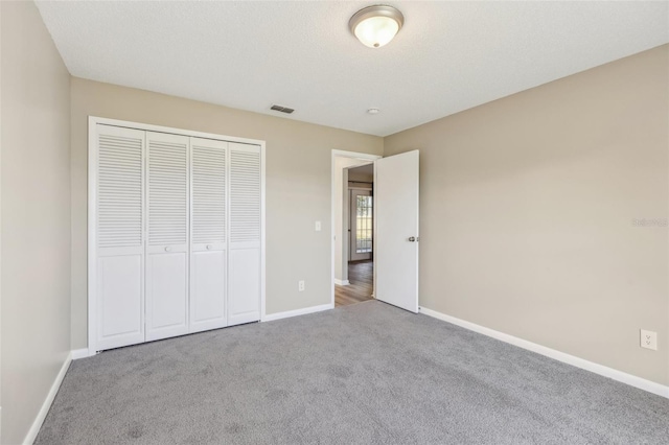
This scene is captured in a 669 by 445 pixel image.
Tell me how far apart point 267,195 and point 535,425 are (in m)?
3.04

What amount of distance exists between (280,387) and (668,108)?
3282mm

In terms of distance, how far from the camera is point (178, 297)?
304 cm

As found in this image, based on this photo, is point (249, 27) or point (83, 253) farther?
point (83, 253)

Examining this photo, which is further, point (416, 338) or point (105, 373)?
point (416, 338)

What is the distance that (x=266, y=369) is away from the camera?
244 centimetres

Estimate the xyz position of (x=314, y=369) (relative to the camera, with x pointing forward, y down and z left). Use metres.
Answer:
(2.43, 1.17, 0.16)

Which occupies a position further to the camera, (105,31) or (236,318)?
(236,318)

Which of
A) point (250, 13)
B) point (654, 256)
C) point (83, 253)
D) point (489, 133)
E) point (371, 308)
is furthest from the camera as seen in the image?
point (371, 308)

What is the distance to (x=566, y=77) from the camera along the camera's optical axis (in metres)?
2.54

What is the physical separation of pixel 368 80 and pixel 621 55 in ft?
6.05

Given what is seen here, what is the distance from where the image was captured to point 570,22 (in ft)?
6.07

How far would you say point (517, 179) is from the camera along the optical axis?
2895 millimetres

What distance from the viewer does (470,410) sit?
1.93m

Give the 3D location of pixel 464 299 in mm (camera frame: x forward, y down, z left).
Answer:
(3373, 851, -1442)

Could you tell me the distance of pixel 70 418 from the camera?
6.01 ft

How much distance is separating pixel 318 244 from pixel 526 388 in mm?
2544

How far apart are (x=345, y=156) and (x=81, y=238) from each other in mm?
3011

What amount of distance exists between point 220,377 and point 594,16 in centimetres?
342

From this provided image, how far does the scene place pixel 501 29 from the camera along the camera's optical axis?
6.33 ft

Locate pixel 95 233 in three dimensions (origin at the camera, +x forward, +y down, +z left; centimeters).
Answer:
(266, 10, 208)

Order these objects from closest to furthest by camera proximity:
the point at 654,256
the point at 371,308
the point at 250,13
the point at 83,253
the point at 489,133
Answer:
1. the point at 250,13
2. the point at 654,256
3. the point at 83,253
4. the point at 489,133
5. the point at 371,308

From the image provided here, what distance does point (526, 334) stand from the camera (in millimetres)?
2826
